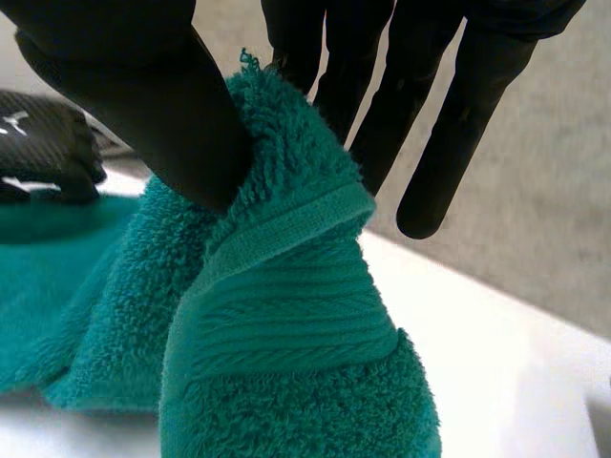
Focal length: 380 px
I'd like the distance from the camera to point <527, 166>. (in millimetres) No need to be exact.
559mm
Which one is more distant from the lens: point <496, 241> or point <495, 435>?
point <496, 241>
Could you check which is nearer to the camera, point <539, 419> or point <533, 128>?
point <539, 419>
